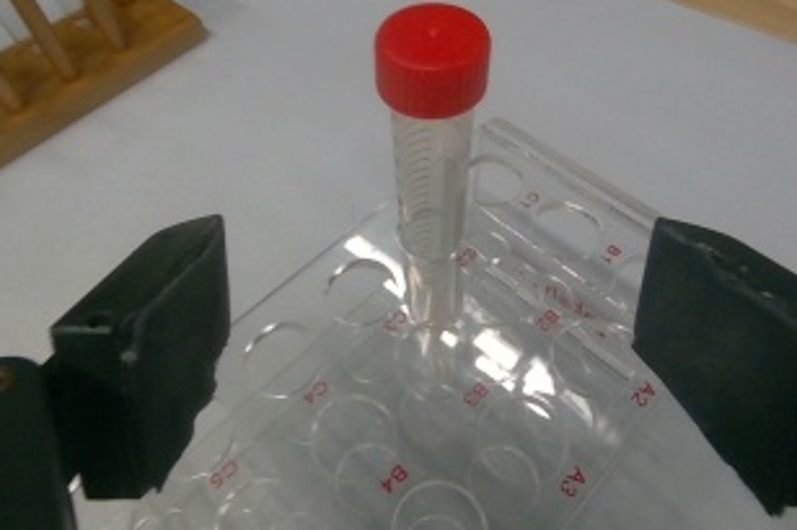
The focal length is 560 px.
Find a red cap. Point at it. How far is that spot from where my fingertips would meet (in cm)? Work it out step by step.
Where the fingertips would meet: pixel (421, 252), depth ≈ 11.2 cm
Red cap: pixel (433, 45), depth ≈ 9.7 cm
Forward = object depth - fingertip depth = 9.7 - 11.2 = -1.5 cm
Right of the fingertips ≈ 0.1 cm
Down from the fingertips ≈ -3.6 cm
Straight-line distance = sqrt(forward^2 + right^2 + down^2) = sqrt((-1.5)^2 + 0.1^2 + (-3.6)^2) = 3.9 cm
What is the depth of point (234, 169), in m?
0.258
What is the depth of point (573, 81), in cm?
27.5
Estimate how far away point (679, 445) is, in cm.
17.2
